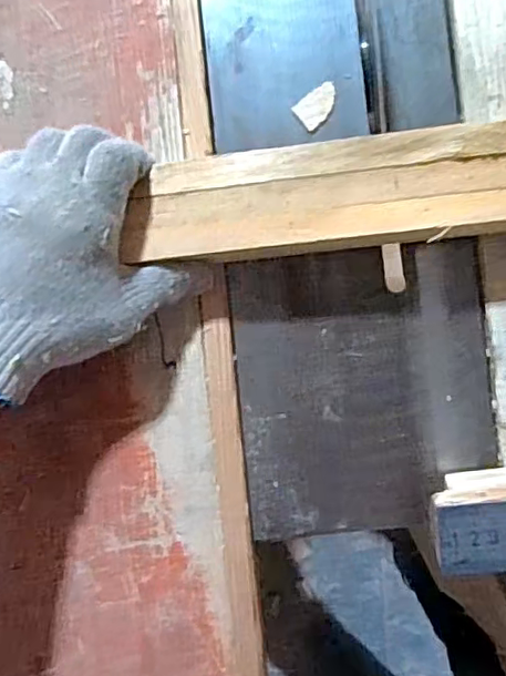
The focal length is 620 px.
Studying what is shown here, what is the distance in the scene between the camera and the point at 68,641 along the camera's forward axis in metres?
0.396

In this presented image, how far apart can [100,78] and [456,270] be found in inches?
10.08

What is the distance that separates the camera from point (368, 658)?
45.57 inches

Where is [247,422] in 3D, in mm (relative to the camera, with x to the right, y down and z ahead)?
(-3, 51, 384)

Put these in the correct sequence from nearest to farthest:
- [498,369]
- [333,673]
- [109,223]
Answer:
[109,223], [498,369], [333,673]

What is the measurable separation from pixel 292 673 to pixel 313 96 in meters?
1.093

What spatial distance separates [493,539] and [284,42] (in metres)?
0.313

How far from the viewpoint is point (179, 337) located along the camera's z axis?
15.24 inches

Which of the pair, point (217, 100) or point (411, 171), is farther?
point (217, 100)

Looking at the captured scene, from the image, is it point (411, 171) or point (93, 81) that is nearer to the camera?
point (411, 171)

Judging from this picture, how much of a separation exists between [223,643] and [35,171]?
0.291m

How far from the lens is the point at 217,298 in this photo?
38.5 centimetres

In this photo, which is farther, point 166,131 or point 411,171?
point 166,131

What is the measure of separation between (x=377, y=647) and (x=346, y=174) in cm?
105.3

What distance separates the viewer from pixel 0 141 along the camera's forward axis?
15.90 inches

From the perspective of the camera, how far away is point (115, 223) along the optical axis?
0.330 meters

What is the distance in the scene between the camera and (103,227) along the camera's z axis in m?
0.324

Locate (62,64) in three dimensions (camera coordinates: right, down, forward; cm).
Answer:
(-12.3, -17.6, 40.1)

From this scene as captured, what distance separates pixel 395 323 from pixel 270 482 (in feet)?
0.404

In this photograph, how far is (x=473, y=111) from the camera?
1.203 ft

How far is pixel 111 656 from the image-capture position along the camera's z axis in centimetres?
39.1

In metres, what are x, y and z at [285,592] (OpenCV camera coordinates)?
(0.061, 0.470, 1.178)

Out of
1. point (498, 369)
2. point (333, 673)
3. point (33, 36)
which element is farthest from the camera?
point (333, 673)
